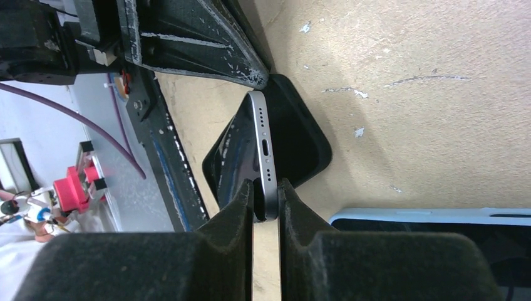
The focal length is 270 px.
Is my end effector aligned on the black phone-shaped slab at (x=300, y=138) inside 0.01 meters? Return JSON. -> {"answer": false}
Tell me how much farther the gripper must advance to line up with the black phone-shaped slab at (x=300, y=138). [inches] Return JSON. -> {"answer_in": 1.5}
